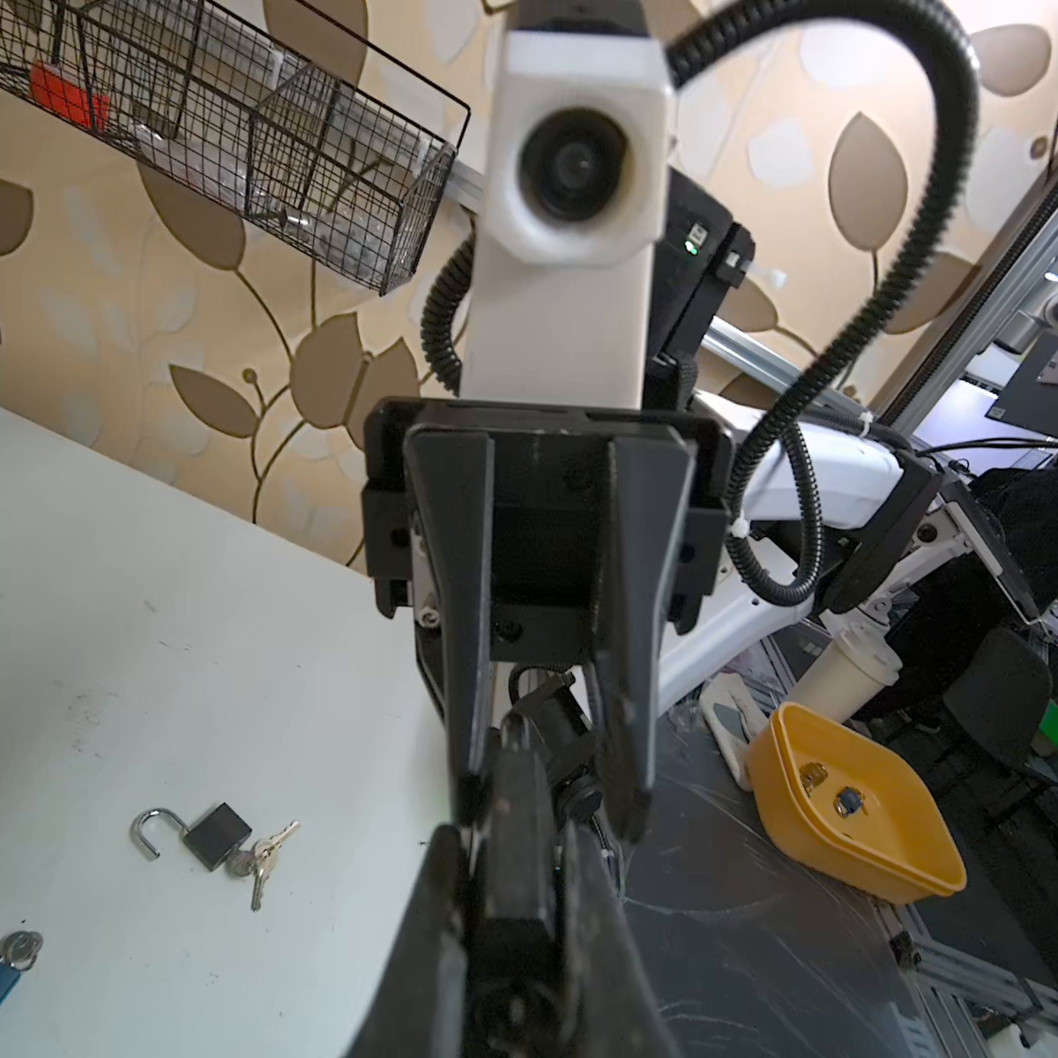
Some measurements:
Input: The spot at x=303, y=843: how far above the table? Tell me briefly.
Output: Its height is 0 mm.
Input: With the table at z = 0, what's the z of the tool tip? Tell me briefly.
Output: The tips are 344 mm up.
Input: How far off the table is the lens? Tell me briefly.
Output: The camera is at 425 mm.
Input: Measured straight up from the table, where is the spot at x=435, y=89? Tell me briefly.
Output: It's 456 mm up.
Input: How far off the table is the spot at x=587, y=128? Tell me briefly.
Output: Its height is 438 mm.
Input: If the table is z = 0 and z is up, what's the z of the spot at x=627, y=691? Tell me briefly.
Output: Its height is 368 mm.
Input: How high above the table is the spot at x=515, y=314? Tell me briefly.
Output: Its height is 401 mm.
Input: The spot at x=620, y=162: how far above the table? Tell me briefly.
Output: Its height is 436 mm.
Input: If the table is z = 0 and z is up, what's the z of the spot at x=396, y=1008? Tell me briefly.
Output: It's 358 mm up.
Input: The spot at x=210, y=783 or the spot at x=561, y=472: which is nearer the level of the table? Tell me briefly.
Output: It's the spot at x=210, y=783.
